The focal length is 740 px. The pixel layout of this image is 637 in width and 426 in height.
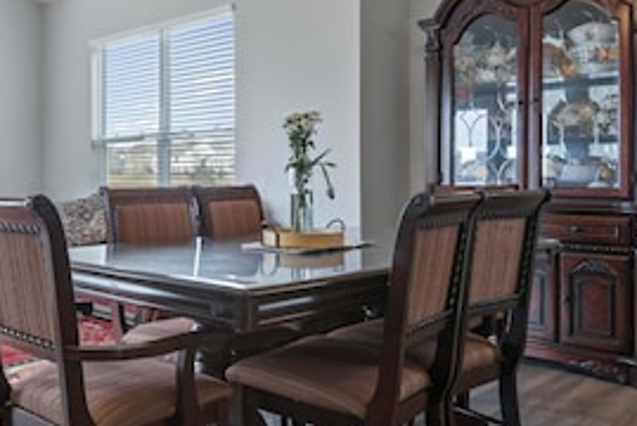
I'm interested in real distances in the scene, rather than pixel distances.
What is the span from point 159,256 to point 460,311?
36.1 inches

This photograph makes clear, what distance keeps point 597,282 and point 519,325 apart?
4.83 ft

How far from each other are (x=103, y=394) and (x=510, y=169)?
3.02m

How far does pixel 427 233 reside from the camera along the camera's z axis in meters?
1.95

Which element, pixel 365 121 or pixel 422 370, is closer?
pixel 422 370

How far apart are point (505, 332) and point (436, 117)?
204cm

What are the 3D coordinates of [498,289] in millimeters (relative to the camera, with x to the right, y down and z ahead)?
(535, 236, 2458)

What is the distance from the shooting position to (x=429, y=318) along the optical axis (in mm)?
2082

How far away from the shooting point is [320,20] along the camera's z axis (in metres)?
4.82

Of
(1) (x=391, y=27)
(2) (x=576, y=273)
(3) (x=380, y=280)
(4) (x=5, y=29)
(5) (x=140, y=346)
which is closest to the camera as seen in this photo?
(5) (x=140, y=346)

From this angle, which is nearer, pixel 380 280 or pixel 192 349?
pixel 192 349

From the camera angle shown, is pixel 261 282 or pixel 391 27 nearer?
pixel 261 282

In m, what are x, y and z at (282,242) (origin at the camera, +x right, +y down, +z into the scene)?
(-0.14, 0.10, 2.64)

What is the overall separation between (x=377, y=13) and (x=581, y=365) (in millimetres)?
2334

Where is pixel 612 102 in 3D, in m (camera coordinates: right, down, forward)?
(1.40, -0.55, 3.98)

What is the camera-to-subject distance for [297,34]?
495cm

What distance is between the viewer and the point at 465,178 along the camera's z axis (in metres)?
4.43

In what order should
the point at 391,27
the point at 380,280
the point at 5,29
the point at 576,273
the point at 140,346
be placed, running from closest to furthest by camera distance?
1. the point at 140,346
2. the point at 380,280
3. the point at 576,273
4. the point at 391,27
5. the point at 5,29

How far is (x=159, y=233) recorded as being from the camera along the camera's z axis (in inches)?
121

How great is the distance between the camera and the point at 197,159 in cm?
568

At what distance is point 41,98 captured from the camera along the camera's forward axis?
6.87 meters

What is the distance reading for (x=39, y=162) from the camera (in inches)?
273

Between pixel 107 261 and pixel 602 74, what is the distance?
9.38 ft
